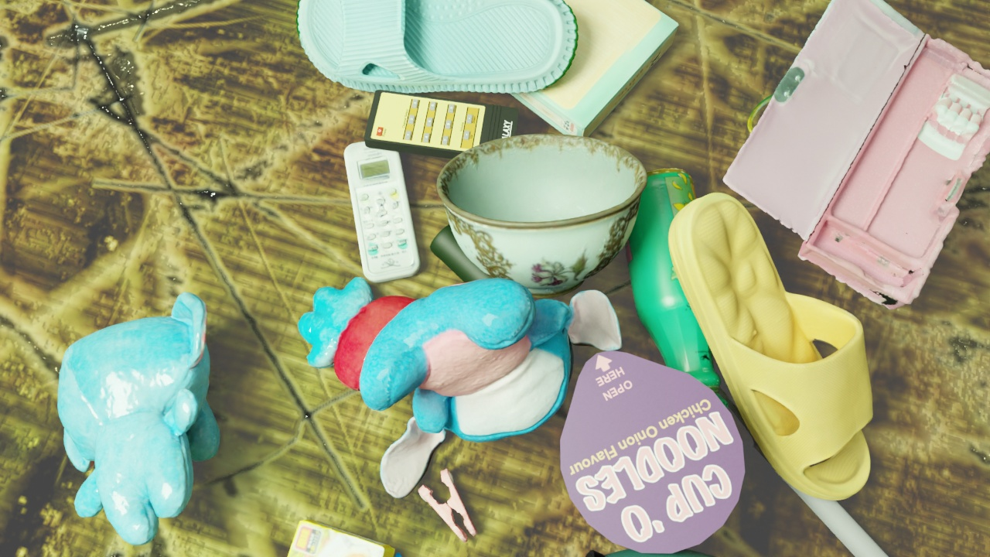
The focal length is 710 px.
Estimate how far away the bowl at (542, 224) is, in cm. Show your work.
Endpoints: (437, 184), (645, 184)
Actual size ≈ 16.7 cm
Size in pixels = 645 - 437 = 208 px
Depth = focal length × actual size / size in pixels = 710 × 16.7 / 208 = 57.0 cm
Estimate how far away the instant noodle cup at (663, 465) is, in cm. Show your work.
Endpoints: (636, 355), (637, 552)
Actual size ≈ 14.7 cm
Size in pixels = √((637 - 636)² + (552 - 355)²) = 197 px
Depth = focal length × actual size / size in pixels = 710 × 14.7 / 197 = 53.0 cm
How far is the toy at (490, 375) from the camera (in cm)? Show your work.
Endpoints: (379, 464), (621, 338)
Actual size ≈ 19.8 cm
Size in pixels = √((621 - 379)² + (464 - 338)²) = 273 px
Depth = focal length × actual size / size in pixels = 710 × 19.8 / 273 = 51.5 cm
